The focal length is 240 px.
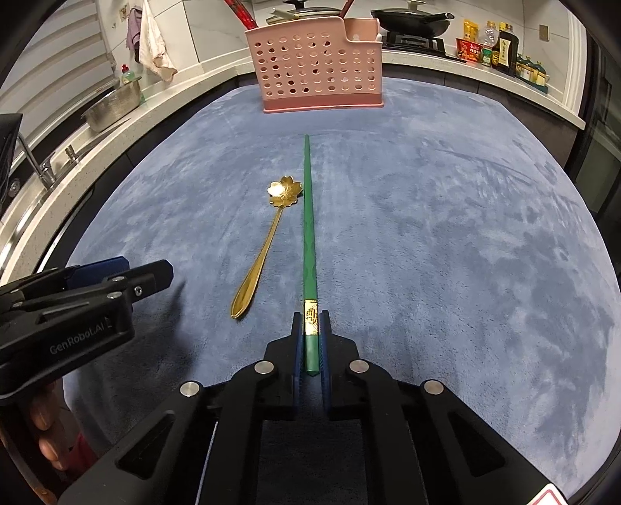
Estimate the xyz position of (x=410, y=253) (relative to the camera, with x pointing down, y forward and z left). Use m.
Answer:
(-0.005, 0.144, -0.062)

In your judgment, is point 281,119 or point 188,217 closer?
point 188,217

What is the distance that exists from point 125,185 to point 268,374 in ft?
1.25

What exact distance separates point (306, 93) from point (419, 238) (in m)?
0.28

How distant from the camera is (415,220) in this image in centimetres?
16.0

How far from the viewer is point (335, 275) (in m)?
0.14

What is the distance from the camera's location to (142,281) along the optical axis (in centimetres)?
10.8

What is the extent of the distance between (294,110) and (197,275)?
0.28m

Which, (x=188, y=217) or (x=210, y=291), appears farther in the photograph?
(x=188, y=217)

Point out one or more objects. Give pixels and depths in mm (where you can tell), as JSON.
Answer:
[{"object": "bottles", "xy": [501, 47]}, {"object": "gold flower-bowled spoon", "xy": [268, 241], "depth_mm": 166}, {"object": "pink perforated plastic caddy", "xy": [318, 70], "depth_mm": 253}, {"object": "blue bench", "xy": [446, 233], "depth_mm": 149}, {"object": "long green chopstick", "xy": [309, 233], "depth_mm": 161}]

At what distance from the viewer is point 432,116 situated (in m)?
0.27

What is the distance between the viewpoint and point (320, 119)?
278mm

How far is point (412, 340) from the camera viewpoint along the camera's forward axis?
4.48 inches

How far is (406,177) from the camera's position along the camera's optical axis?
188mm

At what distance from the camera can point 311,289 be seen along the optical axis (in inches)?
5.39

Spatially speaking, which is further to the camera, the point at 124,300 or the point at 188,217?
the point at 188,217

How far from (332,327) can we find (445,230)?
10.4 centimetres

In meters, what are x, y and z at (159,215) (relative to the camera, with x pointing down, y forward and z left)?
(-0.047, 0.208, 0.157)
